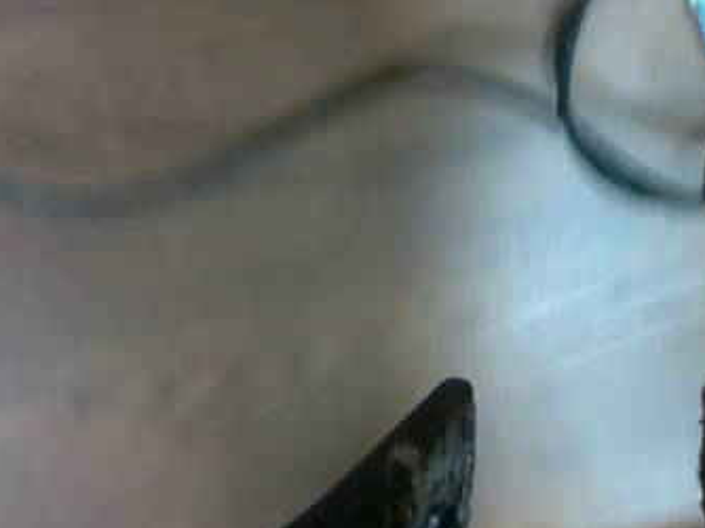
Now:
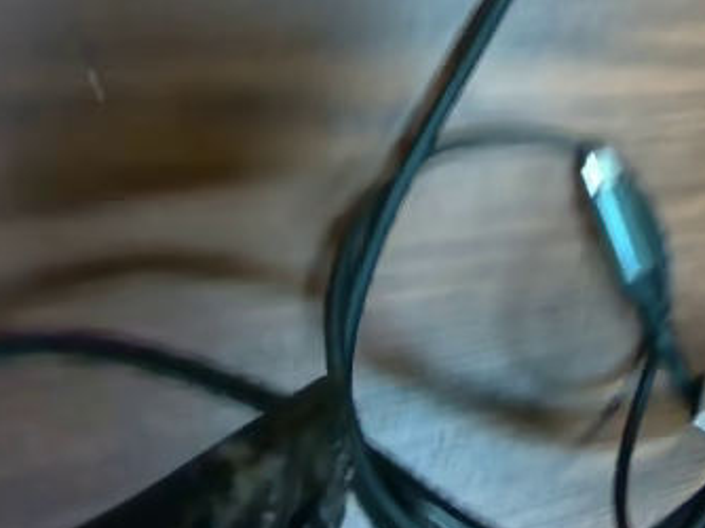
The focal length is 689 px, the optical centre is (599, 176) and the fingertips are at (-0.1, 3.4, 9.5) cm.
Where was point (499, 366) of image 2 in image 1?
[647, 91]
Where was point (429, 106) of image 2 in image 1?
out of view
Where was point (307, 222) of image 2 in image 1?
[540, 6]
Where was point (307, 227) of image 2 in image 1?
[541, 8]
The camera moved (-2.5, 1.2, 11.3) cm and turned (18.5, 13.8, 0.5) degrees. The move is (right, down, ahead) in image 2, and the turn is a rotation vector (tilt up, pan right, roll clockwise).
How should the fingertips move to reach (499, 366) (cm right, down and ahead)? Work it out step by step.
Match in image 1: (647, 91)
Lens distortion: small
Without the rotation = (647, 91) rotated by (-18.5, -13.8, -0.5) degrees = (478, 318)
Shift in y = 318 - 366 = -48 px
Pixels from centre = 318 - 176 = 142 px
Depth = (focal length * move down - pixels from centre * move ahead) / shift = (689 * 1.2 - 142 * 11.3) / (-48) = (826.8 - 1604.6) / (-48) = -777.8 / (-48) = 16.2 cm
Right of the camera = (x - centre x) * depth / focal length = (499 - 599) * 16.2 / 689 = -2.4 cm
Down from the camera = (y - centre y) * depth / focal length = (366 - 176) * 16.2 / 689 = 4.5 cm
From the fingertips = (right, down, depth) - fingertips = (-2.4, 4.5, 16.2) - (-0.1, 3.4, 9.5) = (-2.3, 1.1, 6.7) cm
Is that point where the fingertips would close? no
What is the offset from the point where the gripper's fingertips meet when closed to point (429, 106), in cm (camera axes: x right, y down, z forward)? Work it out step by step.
Match in image 1: out of view, so can't triangulate
Estimated depth ≈ 14.0 cm
Right of the camera = (x - centre x) * depth / focal length = (429 - 599) * 14.0 / 689 = -3.5 cm
Down from the camera = (y - centre y) * depth / focal length = (106 - 176) * 14.0 / 689 = -1.4 cm
From the fingertips = (right, down, depth) - fingertips = (-3.5, -1.4, 14.0) - (-0.1, 3.4, 9.5) = (-3.4, -4.8, 4.5) cm
Is that point where the fingertips would close? no
